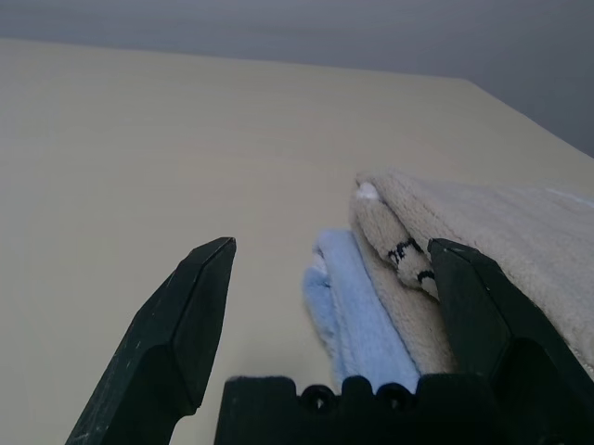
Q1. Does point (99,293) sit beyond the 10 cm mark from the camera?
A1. Yes.

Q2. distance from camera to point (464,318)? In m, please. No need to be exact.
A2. ~0.10 m.

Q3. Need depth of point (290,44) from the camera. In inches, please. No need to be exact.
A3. ~31 in.

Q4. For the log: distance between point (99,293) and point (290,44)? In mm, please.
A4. ~726 mm.

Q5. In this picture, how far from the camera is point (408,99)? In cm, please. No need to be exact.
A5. ~70 cm.

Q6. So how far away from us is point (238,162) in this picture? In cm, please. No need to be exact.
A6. ~40 cm.

